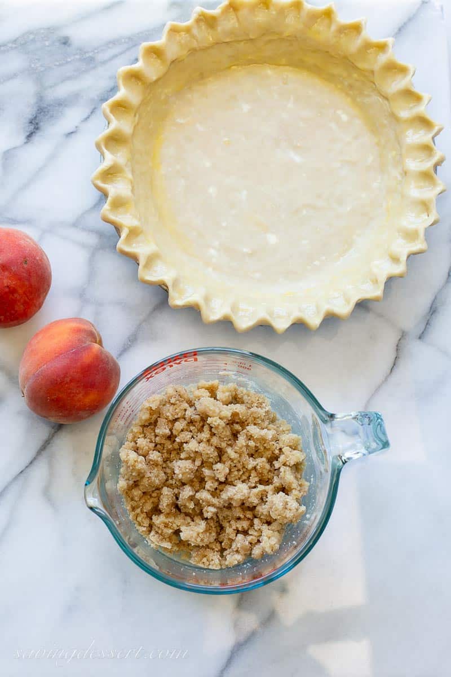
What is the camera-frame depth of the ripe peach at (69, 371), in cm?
74.2
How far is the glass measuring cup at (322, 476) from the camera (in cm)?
73.5
